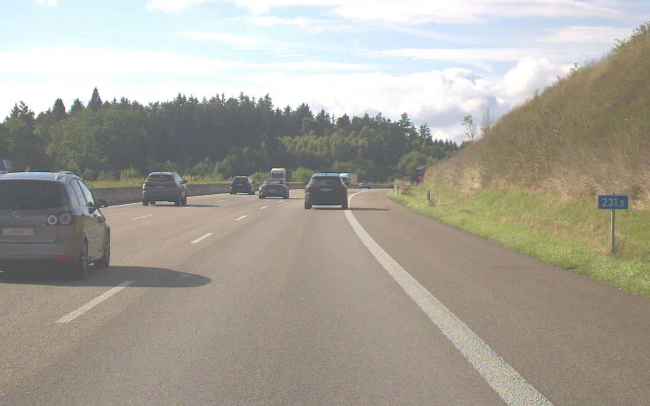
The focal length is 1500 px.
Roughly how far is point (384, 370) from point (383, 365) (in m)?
0.41

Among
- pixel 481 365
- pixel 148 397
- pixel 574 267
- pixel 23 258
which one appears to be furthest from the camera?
pixel 574 267

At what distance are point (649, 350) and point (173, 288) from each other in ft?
26.9

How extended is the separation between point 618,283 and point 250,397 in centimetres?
1172

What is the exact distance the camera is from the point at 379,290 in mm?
19709

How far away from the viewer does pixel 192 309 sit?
16851 mm

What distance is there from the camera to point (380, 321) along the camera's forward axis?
1554 centimetres

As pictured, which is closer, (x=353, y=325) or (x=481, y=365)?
(x=481, y=365)

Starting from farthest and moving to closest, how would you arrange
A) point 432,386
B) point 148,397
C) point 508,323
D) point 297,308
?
1. point 297,308
2. point 508,323
3. point 432,386
4. point 148,397

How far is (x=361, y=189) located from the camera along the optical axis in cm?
6560

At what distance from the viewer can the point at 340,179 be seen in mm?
65931

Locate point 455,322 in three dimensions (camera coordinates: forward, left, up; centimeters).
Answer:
(1547, -134, -123)

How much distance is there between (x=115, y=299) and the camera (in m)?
18.1

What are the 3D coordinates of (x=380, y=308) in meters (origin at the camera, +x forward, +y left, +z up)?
(17.18, -0.64, -1.20)

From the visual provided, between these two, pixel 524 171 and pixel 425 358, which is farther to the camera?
pixel 524 171

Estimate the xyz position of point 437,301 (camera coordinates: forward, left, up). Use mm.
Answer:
(17988, -1350, -1176)

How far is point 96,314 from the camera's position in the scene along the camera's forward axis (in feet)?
52.9

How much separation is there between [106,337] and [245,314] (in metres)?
2.66

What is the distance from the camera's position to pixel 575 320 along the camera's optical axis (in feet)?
51.9

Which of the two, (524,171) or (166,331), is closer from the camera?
(166,331)

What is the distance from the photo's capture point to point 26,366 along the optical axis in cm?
1179

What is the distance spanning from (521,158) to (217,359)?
62859 mm

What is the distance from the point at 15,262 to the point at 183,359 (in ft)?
25.1
